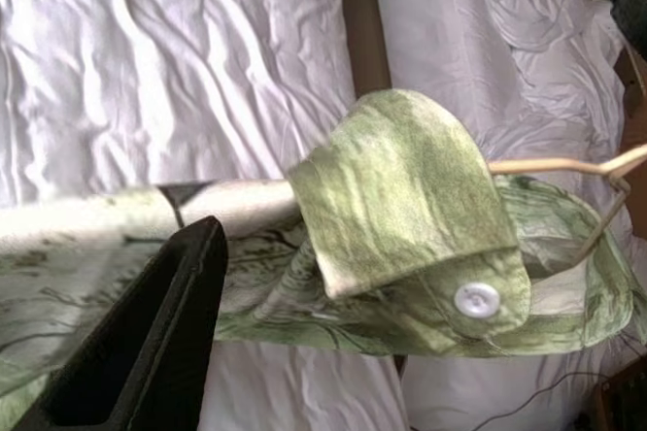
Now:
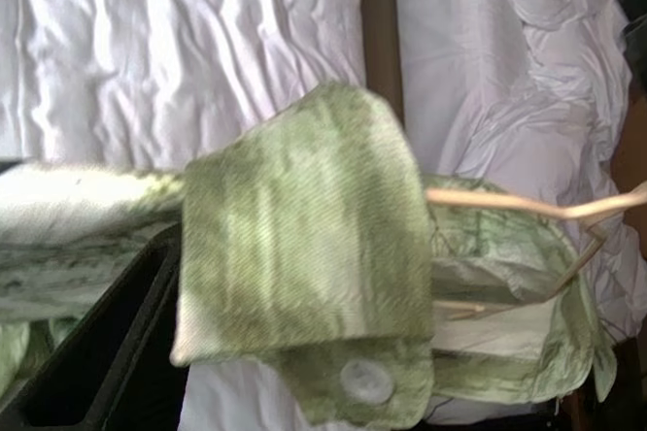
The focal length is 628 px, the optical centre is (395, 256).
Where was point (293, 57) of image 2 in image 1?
[284, 97]
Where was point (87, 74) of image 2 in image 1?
[80, 129]
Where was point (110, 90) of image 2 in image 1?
[103, 143]
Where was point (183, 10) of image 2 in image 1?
[170, 60]
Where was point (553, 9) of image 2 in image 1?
[539, 31]
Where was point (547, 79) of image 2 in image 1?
[540, 99]
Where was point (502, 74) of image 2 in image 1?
[495, 98]
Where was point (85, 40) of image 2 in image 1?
[76, 96]
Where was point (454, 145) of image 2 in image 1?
hidden
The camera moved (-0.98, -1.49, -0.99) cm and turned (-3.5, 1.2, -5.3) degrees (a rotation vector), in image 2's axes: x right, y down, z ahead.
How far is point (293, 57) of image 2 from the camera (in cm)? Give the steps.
Match in image 1: (284, 97)
Lens distortion: small
With the camera's turn undone = (284, 97) rotated by (3.5, -1.2, 5.3) degrees = (286, 44)
Shift in y = 44 - 57 = -13 px
Pixels from centre = 44 - 256 = -212 px
Depth = (focal length * move down - pixels from centre * move ahead) / shift = (628 * (-1.49) - (-212) * (-0.99)) / (-13) = (-935.72 - 209.88) / (-13) = -1145.6 / (-13) = 88.1 cm
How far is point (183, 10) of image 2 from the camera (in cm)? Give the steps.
Match in image 1: (170, 60)
Lens distortion: small
With the camera's turn undone = (170, 60) rotated by (3.5, -1.2, 5.3) degrees = (171, -6)
Shift in y = -6 - 10 = -16 px
Pixels from centre = -6 - 256 = -262 px
Depth = (focal length * move down - pixels from centre * move ahead) / shift = (628 * (-1.49) - (-262) * (-0.99)) / (-16) = (-935.72 - 259.38) / (-16) = -1195.1 / (-16) = 74.7 cm
